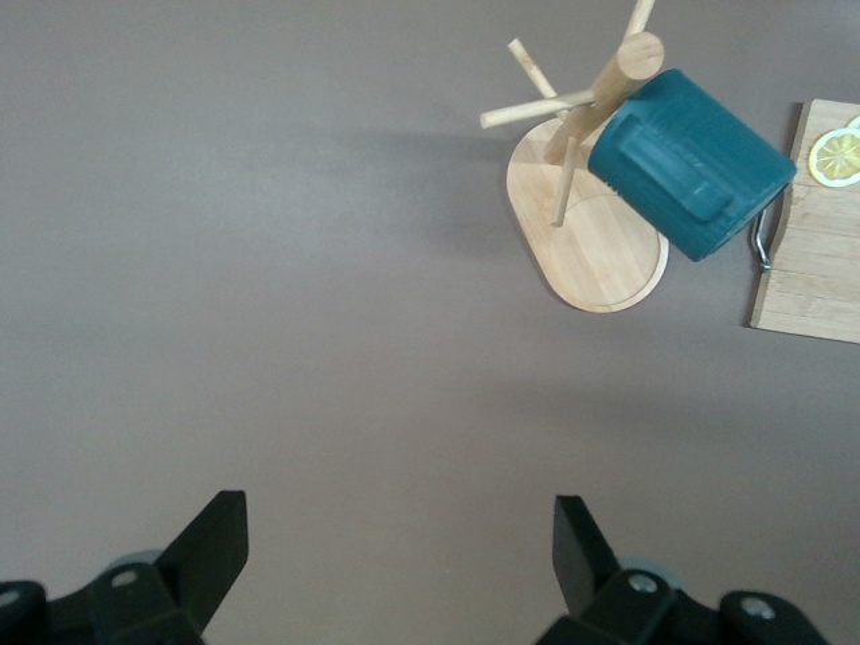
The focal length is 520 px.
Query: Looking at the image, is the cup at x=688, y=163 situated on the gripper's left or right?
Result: Easy: right.
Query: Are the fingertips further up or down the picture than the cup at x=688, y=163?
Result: In the picture, the fingertips appear further down.
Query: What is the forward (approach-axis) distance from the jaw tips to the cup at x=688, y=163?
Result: 5.5 inches from the fingertips.
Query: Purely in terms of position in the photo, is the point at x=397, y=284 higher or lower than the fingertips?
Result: In the photo, the point at x=397, y=284 appears higher than the fingertips.
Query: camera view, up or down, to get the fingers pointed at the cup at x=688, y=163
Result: Shift up.
